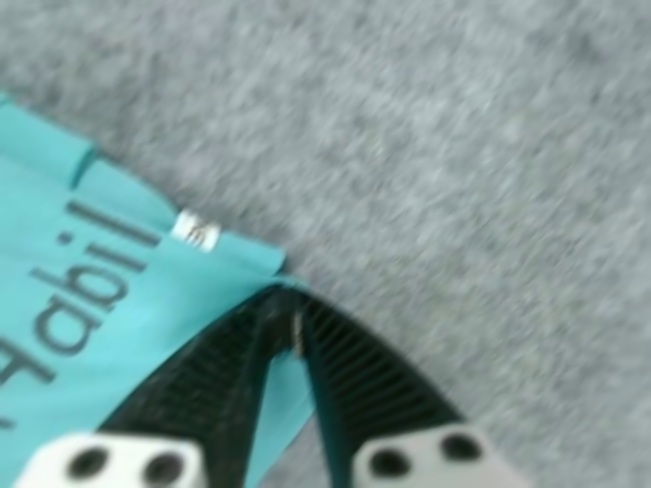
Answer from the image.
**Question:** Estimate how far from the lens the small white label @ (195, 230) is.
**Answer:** about 121 mm

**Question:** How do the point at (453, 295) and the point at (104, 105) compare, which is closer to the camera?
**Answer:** the point at (104, 105)

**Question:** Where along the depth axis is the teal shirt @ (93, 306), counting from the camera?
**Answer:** about 119 mm

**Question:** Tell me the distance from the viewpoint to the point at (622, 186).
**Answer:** about 136 mm

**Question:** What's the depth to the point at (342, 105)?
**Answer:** about 120 mm

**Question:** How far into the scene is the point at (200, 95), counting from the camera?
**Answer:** about 117 mm

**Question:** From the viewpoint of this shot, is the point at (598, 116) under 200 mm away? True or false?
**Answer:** true

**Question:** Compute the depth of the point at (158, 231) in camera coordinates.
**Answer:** about 118 mm

